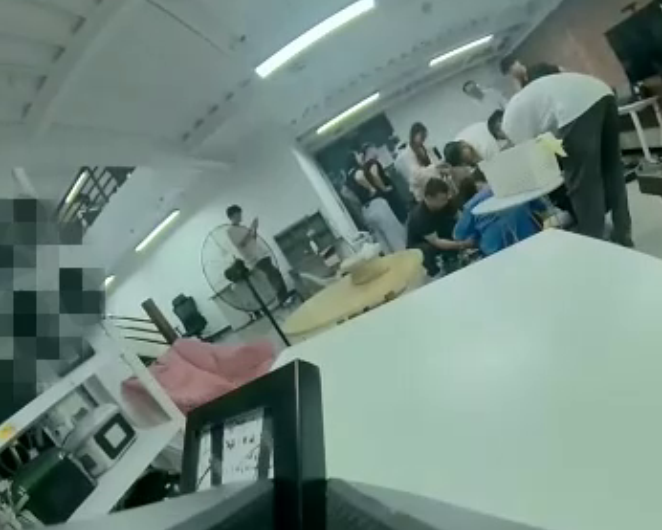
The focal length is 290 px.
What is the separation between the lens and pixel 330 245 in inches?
175.43

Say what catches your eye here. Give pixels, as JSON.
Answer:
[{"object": "tabletop", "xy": [611, 372]}]

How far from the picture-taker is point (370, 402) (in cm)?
30.0

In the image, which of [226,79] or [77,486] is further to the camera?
[226,79]

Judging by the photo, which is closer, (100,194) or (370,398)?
(370,398)

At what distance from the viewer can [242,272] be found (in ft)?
8.075

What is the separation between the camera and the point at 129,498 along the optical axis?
2.698ft

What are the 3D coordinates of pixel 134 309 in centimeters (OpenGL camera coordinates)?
(-392.6, -71.7, -500.3)

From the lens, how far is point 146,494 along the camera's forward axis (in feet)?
2.830

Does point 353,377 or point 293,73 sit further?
point 293,73

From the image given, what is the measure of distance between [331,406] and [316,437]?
248 mm

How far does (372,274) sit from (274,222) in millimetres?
3715

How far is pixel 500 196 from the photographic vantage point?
4.977 ft

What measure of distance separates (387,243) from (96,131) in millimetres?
3350

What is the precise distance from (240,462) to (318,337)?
19.40 inches

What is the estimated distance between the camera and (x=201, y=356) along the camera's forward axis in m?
1.780

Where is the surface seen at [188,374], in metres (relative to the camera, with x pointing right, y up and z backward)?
(-0.932, -0.680, -1.638)

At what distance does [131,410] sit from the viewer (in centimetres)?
122.1
